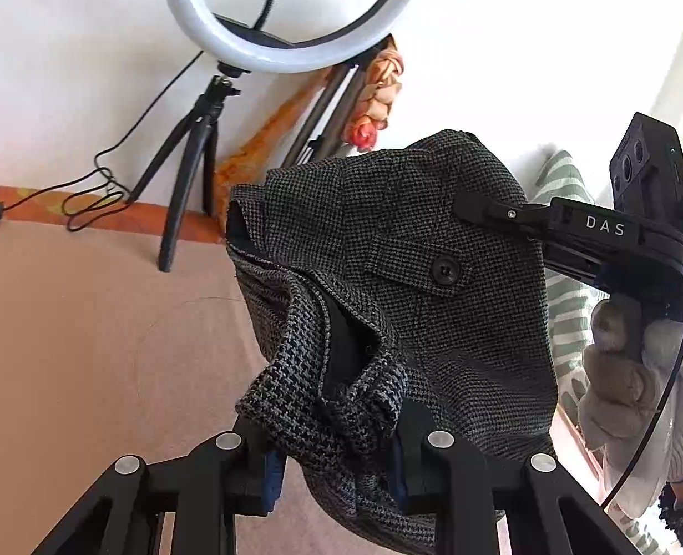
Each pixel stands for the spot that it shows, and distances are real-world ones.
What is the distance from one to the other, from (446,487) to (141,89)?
0.414 metres

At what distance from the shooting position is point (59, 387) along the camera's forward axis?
159 millimetres

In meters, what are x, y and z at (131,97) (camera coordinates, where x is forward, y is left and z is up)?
(0.285, 0.229, 0.199)

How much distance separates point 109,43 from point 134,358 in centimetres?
31.9

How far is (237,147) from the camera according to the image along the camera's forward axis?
0.382 meters

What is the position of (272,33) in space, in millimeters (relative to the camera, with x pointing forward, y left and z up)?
(300, 75, 268)

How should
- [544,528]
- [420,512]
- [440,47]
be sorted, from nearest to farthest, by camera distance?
[544,528]
[420,512]
[440,47]

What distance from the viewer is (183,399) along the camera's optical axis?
8.41 inches

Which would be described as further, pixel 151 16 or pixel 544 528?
pixel 151 16

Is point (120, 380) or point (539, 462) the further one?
point (120, 380)

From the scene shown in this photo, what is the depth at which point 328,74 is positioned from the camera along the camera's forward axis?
0.339 meters

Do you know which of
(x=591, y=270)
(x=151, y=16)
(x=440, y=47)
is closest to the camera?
(x=591, y=270)

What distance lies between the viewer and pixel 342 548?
0.174 metres

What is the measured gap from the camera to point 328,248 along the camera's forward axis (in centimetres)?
15.3

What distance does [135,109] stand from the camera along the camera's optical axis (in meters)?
0.295

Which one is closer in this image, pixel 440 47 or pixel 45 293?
pixel 45 293

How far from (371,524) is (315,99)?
393mm

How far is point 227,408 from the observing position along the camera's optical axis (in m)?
0.227

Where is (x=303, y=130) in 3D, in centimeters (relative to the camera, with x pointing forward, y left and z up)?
(36.9, 4.3, 17.1)

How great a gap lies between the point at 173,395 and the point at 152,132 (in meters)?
0.292

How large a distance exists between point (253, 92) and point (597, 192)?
1110 millimetres

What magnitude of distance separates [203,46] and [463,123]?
1.328ft

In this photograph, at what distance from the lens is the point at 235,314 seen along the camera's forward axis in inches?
12.12
